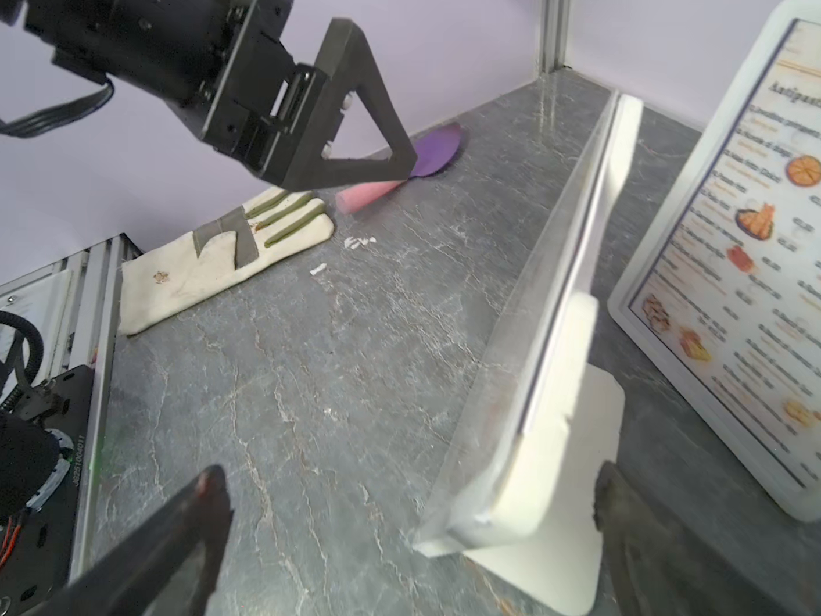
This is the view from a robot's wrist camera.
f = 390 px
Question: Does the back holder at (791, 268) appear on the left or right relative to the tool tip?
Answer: Right

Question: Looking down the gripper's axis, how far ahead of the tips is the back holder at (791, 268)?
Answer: 12.7 cm

